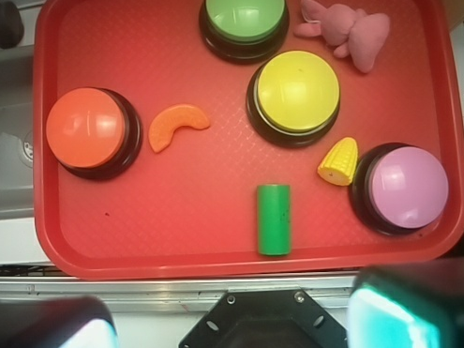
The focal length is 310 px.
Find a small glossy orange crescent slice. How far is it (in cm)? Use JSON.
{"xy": [177, 125], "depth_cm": 29.1}
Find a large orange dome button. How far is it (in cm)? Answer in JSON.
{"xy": [90, 131], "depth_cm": 26.7}
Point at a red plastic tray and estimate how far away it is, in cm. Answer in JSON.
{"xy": [65, 248], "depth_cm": 28.5}
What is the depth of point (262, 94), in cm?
26.8
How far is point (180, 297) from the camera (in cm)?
28.6
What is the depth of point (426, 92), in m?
0.305
